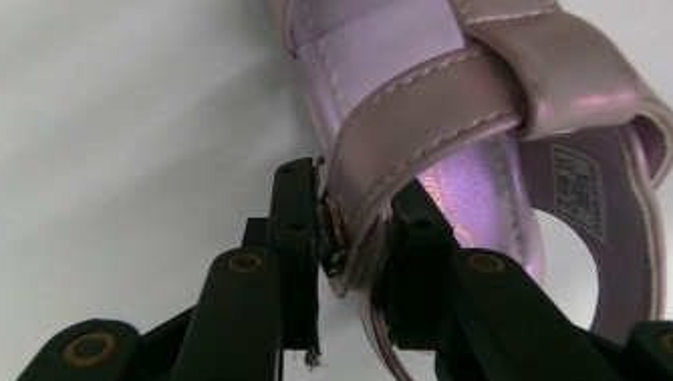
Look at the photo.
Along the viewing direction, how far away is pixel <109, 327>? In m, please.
0.060 metres
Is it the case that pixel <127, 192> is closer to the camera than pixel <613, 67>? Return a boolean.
False
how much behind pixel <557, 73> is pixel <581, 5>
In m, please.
0.062 metres
